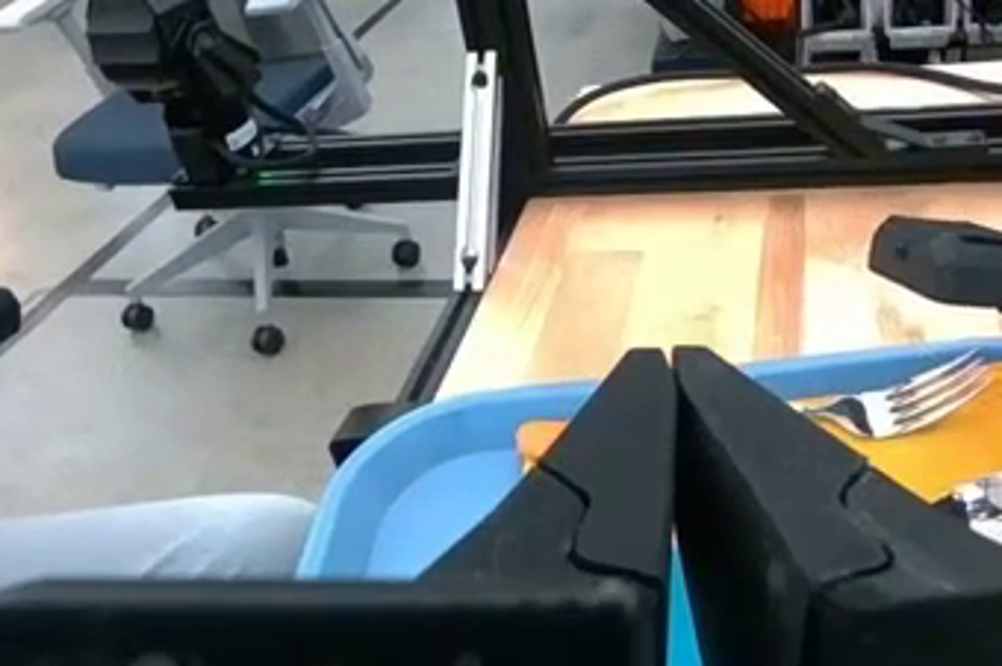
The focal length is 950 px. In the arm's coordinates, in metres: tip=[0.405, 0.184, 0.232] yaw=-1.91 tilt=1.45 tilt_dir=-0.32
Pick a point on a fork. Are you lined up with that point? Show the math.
Fork: pixel (891, 411)
Going straight down, the gripper lands: below the image
Error right in the image ≈ 0.089 m
Error up in the image ≈ 0.235 m
Image right, in the arm's axes = (cos(yaw), sin(yaw)) = (cos(-1.91), sin(-1.91)) = (-0.333, -0.943)
Image up, in the arm's axes = (-sin(yaw), cos(yaw)) = (0.943, -0.333)
Move = error right × image right + error up × image up = 0.089 × (-0.333, -0.943) + 0.235 × (0.943, -0.333) = (0.192, -0.162) m
Target = tip + move = (0.405, 0.184) + (0.192, -0.162) = (0.597, 0.022) m
Length of the move = √(0.192² + (-0.162)²) = 0.251 m
Lined up (within 0.02 m)? 0.251 ≥ 0.02, so no
